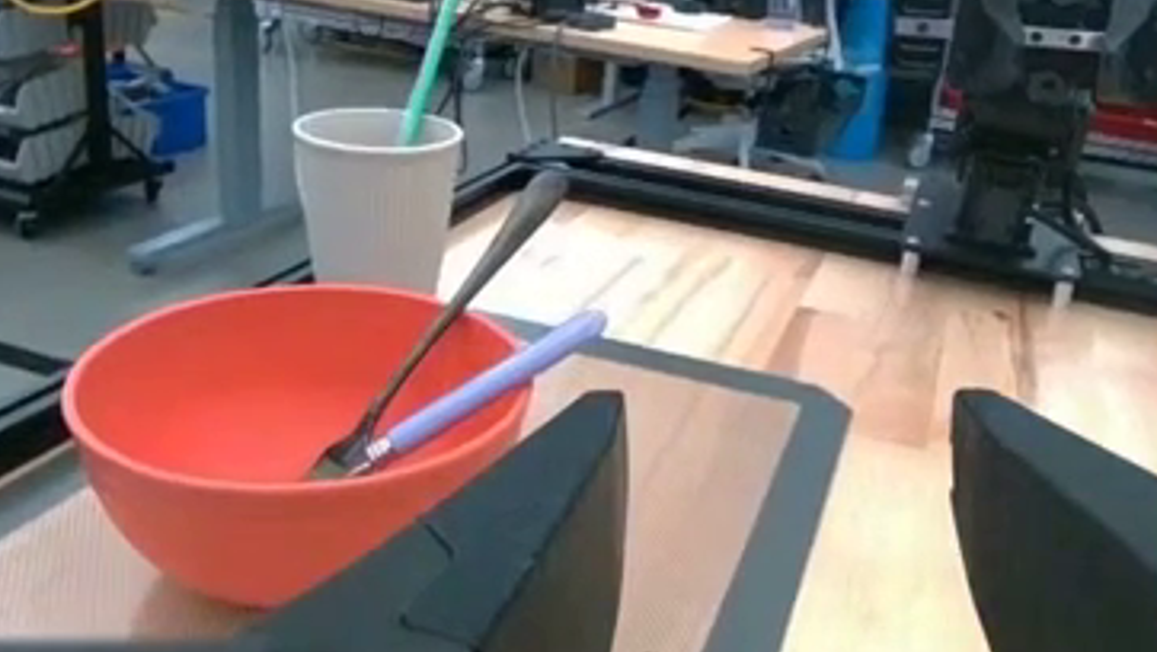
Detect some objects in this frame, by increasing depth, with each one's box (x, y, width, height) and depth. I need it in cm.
purple marker: [348, 310, 259, 166]; 37.0 cm
orange bowl: [64, 284, 467, 323]; 38.2 cm
white trash bin: [294, 109, 169, 185]; 50.4 cm
blue plastic bin: [109, 64, 99, 96]; 329.6 cm

